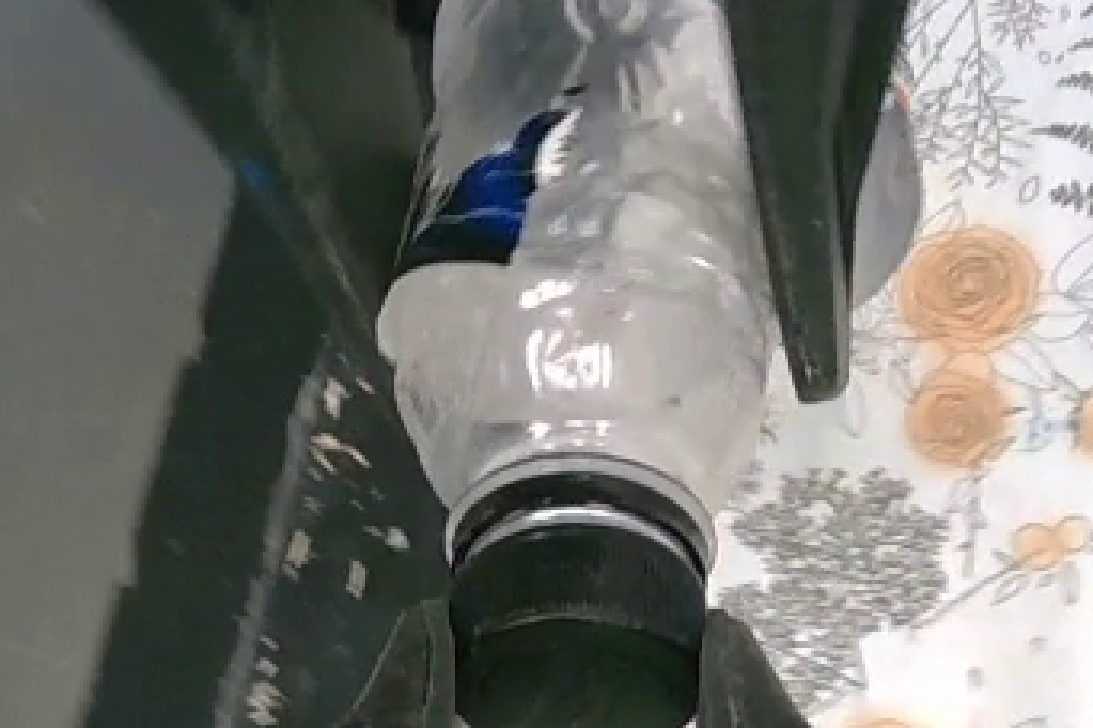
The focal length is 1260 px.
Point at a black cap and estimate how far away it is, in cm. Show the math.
Location: (578, 614)
Edge pixels: (453, 634), (700, 634)
Apparent size = 700 - 453 = 247 px
Actual size ≈ 2.7 cm
Distance = focal length * actual size / apparent size = 1260 * 2.7 / 247 = 13.8 cm
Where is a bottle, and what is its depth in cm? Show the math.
Location: (578, 312)
Edge pixels: (385, 353), (767, 291)
Apparent size = sqrt((767 - 385)^2 + (353 - 291)^2) = 387 px
Actual size ≈ 5.0 cm
Distance = focal length * actual size / apparent size = 1260 * 5.0 / 387 = 16.3 cm
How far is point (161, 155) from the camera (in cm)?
47.4
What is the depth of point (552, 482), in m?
0.14
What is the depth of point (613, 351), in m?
0.15
